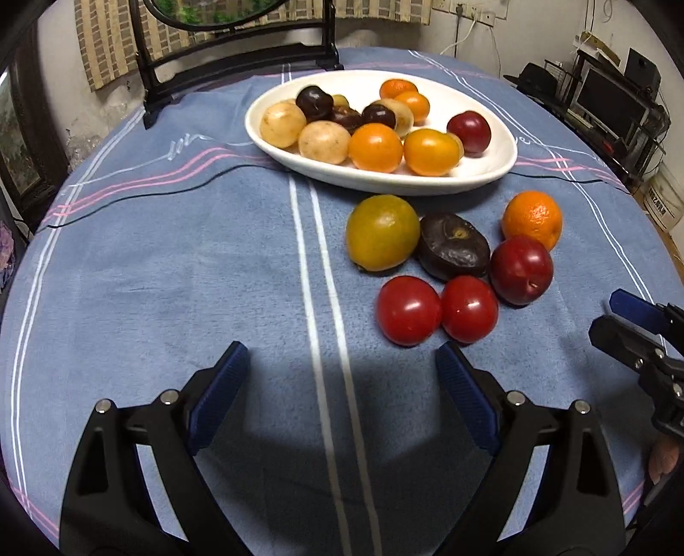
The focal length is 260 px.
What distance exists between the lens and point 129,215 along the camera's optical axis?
0.172 meters

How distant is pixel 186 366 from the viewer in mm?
112

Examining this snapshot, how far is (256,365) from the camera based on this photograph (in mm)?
116

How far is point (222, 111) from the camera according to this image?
0.890 ft

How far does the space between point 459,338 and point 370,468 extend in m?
0.072

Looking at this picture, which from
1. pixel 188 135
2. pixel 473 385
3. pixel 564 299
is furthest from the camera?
pixel 188 135

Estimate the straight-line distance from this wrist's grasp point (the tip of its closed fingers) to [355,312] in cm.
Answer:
1.6

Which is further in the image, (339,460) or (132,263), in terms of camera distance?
(132,263)

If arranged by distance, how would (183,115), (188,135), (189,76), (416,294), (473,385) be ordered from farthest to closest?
(189,76) > (183,115) > (188,135) > (416,294) > (473,385)

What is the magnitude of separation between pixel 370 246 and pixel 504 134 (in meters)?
0.203

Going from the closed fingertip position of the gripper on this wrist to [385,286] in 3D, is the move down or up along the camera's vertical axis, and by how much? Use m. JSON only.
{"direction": "up", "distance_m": 0.028}

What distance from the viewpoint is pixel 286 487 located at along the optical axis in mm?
84

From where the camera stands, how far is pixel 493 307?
4.20 inches

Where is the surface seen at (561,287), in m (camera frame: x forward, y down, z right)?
(0.136, 0.011, 0.154)

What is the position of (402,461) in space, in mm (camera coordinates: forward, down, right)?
(92, 83, 26)

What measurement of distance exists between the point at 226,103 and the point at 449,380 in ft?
1.293

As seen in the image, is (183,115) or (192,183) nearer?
(192,183)

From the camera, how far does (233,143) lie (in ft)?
0.746

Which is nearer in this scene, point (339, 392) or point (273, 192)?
point (339, 392)

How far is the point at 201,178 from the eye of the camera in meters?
0.191

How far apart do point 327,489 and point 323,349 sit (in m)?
0.068

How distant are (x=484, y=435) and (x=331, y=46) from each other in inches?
20.81

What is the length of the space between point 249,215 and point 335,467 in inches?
6.16

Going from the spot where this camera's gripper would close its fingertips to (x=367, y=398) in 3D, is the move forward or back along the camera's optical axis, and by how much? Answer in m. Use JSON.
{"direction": "back", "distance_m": 0.022}

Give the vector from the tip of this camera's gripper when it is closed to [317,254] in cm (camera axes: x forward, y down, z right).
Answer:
(2.1, -4.4, -1.4)

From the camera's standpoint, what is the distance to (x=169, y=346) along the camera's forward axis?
118mm

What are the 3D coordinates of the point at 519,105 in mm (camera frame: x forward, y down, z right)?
(314, -293, 313)
